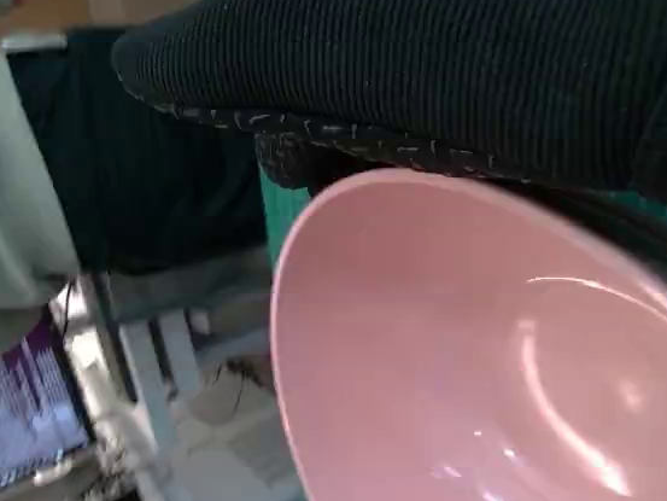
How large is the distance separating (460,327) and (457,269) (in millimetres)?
23

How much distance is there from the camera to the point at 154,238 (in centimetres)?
68.0

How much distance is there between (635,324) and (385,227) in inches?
2.61

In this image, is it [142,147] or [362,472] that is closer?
[362,472]

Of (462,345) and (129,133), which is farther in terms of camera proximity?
(129,133)

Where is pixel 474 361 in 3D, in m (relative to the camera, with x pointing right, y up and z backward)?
(0.042, -0.033, -0.144)

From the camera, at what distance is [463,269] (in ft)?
0.411

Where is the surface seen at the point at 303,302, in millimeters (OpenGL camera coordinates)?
(-8, -14, -134)

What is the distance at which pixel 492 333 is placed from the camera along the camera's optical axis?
0.138 m

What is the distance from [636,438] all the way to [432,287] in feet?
0.207

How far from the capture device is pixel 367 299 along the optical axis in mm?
134

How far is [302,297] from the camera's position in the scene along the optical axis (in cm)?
13.3

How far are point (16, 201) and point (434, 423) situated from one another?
2.017 feet

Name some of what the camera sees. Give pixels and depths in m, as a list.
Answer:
- dark-clothed person [134, 170]: 0.636 m

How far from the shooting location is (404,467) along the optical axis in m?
0.148

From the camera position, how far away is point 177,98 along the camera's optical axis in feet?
0.268

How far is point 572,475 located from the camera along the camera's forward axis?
0.443 ft
